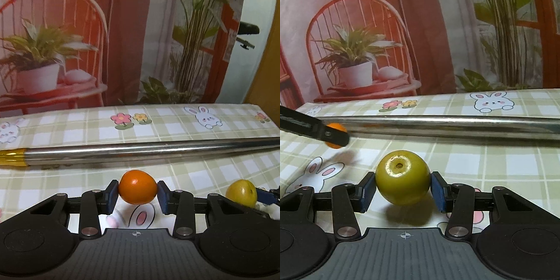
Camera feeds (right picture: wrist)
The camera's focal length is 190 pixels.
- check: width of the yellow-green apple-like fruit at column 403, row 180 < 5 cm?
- Yes
